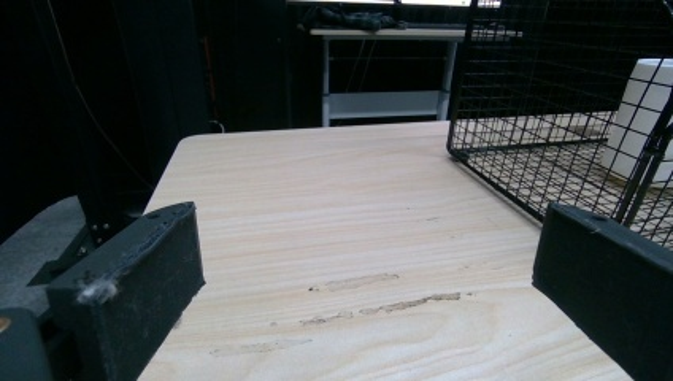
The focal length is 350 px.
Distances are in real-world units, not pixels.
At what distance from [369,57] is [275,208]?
1.727 meters

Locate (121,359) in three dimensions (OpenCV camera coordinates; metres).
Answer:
(-0.036, 0.028, 0.057)

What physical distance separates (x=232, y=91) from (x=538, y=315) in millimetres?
1807

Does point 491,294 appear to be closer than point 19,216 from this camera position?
Yes

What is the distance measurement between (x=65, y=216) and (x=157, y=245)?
6.012ft

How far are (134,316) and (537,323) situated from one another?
0.196 meters

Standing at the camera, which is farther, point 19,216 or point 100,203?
point 19,216

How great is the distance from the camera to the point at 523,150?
1.348 feet

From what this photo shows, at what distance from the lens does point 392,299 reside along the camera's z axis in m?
0.200

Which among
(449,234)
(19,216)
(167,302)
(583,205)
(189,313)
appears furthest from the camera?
(19,216)

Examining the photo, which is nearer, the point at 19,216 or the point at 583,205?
the point at 583,205

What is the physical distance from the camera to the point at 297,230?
26.2cm

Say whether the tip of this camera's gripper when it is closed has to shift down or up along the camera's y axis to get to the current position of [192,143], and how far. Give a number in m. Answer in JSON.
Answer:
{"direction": "up", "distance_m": 0.067}

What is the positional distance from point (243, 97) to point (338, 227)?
5.531ft

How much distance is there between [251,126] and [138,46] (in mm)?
799

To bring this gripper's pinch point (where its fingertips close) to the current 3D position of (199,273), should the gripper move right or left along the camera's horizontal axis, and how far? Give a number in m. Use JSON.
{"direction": "left", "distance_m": 0.044}

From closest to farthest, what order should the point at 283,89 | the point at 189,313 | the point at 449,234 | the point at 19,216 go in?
the point at 189,313 < the point at 449,234 < the point at 19,216 < the point at 283,89

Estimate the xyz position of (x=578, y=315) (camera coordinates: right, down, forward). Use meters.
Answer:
(0.050, 0.026, 0.071)

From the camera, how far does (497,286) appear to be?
0.209 m

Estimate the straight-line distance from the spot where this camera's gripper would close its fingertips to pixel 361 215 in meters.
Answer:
0.170

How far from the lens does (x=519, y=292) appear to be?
20.4 centimetres

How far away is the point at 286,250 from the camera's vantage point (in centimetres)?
24.2

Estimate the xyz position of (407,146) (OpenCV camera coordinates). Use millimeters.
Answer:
(86, -54, 422)

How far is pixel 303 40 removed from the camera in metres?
1.739

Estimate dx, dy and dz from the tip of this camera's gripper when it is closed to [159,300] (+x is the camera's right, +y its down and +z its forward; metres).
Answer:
(-0.045, 0.015, -0.045)

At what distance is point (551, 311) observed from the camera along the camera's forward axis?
0.191 meters

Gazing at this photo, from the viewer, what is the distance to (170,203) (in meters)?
0.300
